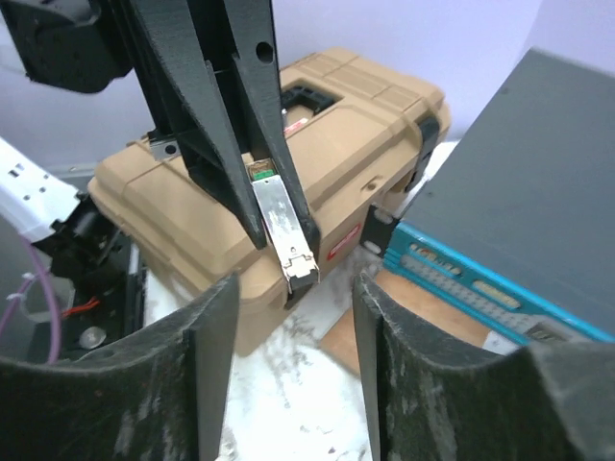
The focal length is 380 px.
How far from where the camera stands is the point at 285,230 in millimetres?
154

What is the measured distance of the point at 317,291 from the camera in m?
0.555

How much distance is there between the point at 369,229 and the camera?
234 mm

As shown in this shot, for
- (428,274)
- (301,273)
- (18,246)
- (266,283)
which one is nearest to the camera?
(301,273)

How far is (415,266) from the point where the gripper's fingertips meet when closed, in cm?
10.2

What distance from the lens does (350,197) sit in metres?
0.420

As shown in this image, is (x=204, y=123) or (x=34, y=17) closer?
(x=204, y=123)

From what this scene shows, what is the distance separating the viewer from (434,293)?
23.2 cm

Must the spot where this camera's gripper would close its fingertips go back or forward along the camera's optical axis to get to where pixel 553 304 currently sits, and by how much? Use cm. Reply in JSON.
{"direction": "forward", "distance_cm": 3.8}

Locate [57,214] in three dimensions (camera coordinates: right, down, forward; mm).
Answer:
(-284, -21, 418)

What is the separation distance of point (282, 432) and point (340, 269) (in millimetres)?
244

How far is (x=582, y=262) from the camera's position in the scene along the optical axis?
20.4 centimetres

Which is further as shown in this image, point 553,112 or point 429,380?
point 553,112

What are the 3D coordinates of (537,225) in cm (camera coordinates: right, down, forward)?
(13.4, -0.5, 22.0)

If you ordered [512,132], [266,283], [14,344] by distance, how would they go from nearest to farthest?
1. [512,132]
2. [266,283]
3. [14,344]

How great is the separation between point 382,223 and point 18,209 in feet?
1.295

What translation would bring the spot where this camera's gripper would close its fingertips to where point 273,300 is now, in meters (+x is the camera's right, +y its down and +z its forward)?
(-0.033, 0.051, 0.246)

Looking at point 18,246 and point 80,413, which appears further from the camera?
point 18,246

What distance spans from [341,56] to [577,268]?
1.586 feet

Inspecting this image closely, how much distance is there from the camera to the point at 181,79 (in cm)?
15.5

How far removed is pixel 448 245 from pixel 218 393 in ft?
0.474

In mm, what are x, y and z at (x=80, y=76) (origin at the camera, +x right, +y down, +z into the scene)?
(-156, -107, 253)

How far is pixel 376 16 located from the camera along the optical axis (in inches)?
24.81

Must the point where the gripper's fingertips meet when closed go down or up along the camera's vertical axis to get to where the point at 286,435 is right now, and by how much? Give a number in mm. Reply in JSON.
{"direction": "down", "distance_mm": 212}

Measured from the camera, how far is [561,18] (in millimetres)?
651

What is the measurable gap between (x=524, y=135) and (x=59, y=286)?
597mm

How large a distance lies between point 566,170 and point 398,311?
0.726ft
